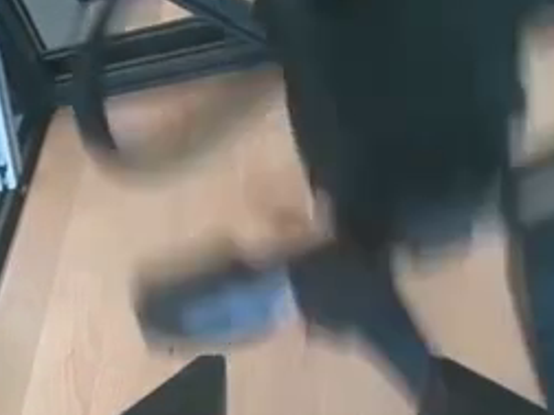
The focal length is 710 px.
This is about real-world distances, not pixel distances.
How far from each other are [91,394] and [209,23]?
37.4 cm

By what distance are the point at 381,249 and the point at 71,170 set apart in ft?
1.472

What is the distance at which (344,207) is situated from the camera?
20.6 centimetres

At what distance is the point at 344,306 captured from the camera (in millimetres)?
205

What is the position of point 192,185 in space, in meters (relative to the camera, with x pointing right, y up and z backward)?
(-0.066, 0.016, -0.548)

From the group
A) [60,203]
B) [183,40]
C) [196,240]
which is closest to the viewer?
[196,240]

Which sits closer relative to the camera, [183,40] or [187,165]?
[187,165]

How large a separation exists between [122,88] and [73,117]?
52mm

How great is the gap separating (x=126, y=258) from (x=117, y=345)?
7.9 cm

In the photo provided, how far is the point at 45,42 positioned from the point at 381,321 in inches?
22.26

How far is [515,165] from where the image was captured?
0.662ft

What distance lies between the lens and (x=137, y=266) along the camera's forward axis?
19.60 inches

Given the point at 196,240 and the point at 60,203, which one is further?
the point at 60,203

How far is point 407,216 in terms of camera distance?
0.203m

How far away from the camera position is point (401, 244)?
206 mm

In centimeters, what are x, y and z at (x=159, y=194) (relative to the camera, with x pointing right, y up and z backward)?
(-9.2, 0.9, -55.1)

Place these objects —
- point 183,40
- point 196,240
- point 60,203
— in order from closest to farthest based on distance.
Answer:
point 196,240 → point 60,203 → point 183,40

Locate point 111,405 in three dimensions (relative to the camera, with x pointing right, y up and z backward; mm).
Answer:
(-101, -120, -417)

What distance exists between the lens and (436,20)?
18.2 centimetres

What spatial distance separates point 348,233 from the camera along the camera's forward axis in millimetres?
207

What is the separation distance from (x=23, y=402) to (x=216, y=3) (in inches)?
14.32

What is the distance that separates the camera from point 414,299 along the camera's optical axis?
0.425 meters
